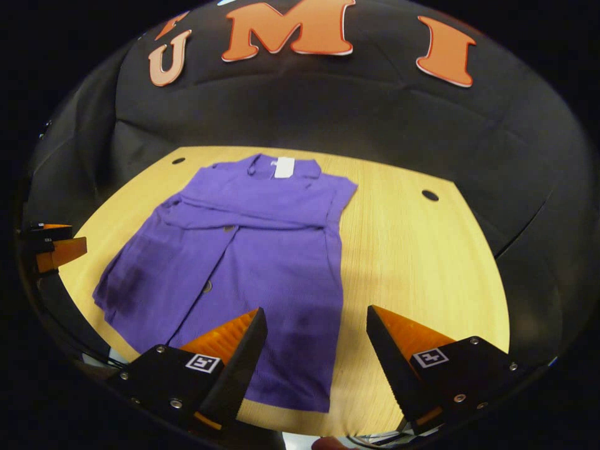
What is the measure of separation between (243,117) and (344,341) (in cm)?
67.0

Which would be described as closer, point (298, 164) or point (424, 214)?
point (424, 214)

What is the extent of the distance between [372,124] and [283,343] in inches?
22.58

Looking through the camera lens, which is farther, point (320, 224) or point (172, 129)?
point (172, 129)

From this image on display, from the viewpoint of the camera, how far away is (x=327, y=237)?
0.31m

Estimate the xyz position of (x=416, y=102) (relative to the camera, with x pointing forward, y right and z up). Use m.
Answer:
(0.343, 0.280, 0.349)

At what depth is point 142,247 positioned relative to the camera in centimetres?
26.6

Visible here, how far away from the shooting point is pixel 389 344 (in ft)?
0.28

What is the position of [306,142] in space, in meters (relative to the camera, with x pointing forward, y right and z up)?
(0.577, 0.018, 0.290)

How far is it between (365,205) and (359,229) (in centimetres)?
8.4

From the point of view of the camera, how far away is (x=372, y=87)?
35.0 cm

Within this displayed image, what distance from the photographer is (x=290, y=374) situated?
0.16 m

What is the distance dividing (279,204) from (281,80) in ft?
1.24

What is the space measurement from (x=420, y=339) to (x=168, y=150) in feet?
3.40

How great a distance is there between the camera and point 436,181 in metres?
0.52

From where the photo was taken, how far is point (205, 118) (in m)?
0.54

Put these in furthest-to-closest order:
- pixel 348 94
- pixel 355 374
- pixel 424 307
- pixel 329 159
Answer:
1. pixel 329 159
2. pixel 348 94
3. pixel 424 307
4. pixel 355 374

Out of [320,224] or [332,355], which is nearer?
[332,355]

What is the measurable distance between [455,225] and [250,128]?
0.66m

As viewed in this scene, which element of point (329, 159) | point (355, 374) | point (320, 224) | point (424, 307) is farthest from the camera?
point (329, 159)

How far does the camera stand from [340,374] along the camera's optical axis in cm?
16.6

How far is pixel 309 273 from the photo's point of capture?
26.0 centimetres

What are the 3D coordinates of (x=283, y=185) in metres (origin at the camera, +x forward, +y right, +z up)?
(0.425, -0.036, 0.097)
